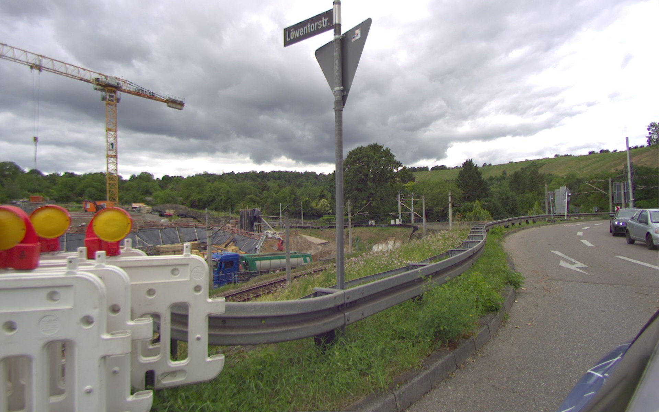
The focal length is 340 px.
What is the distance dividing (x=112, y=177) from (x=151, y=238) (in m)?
13.4

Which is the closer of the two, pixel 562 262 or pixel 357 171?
pixel 562 262

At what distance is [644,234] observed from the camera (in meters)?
13.5

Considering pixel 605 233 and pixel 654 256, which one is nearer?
pixel 654 256

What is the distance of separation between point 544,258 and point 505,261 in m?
3.09

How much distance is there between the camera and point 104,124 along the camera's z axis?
66.6 metres

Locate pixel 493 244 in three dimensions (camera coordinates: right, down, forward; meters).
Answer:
(5.68, 1.39, 11.50)

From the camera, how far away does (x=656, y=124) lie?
6804cm

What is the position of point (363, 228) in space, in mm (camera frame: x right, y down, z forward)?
(7539, 5060, 66805)

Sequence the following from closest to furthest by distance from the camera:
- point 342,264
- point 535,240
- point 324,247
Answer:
point 535,240, point 342,264, point 324,247

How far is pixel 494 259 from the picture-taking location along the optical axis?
8.04 metres

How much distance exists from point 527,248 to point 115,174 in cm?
7240

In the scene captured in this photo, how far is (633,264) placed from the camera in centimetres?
890

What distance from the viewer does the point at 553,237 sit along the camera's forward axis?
1660 centimetres

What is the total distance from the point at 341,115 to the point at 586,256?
10765 mm

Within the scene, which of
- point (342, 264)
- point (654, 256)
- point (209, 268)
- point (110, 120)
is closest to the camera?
point (654, 256)

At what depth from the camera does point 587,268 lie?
8308 mm

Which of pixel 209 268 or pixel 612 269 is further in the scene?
pixel 209 268

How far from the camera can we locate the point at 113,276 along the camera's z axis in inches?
1527

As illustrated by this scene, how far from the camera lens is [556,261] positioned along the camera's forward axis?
9.36 metres

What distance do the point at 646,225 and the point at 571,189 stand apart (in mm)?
22622

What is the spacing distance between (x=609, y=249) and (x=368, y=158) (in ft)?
224

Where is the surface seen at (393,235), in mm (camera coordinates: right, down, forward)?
(12496, 5828, 62062)
